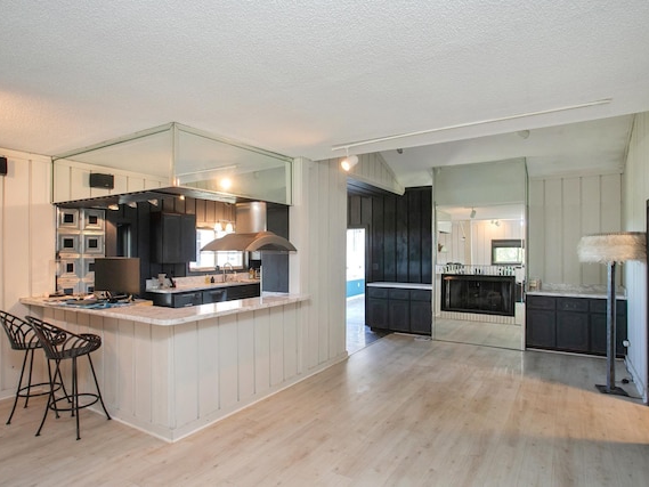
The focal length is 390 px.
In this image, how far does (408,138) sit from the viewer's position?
3.70m

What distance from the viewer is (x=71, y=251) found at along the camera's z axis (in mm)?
4387

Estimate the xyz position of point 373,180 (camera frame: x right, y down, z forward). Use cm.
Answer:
(73, -94, 595)

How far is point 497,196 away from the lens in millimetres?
6048

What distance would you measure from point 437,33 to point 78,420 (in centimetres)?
351

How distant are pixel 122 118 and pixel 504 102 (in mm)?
2846

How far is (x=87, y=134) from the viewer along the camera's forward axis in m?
3.43

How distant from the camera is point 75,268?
4427mm

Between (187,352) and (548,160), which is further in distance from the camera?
(548,160)

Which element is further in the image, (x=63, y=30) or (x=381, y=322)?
(x=381, y=322)

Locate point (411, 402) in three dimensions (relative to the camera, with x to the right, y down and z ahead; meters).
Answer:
(0.82, 1.50, 3.77)

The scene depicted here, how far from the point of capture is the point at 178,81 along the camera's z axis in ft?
7.83

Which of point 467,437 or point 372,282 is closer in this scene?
point 467,437

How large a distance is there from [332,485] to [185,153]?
2.67 metres

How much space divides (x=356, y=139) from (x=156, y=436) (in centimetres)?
304

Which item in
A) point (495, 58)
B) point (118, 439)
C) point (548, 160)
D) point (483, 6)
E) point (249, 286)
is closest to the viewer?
point (483, 6)

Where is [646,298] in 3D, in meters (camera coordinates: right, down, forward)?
(2.92, 0.50, 3.67)

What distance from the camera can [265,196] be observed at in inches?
164

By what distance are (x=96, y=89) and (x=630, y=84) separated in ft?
11.1

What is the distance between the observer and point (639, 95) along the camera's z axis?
2.70 m

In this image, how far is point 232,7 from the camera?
1.66 meters

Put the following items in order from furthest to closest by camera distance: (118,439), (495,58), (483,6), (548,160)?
1. (548,160)
2. (118,439)
3. (495,58)
4. (483,6)

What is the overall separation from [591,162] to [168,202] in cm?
619
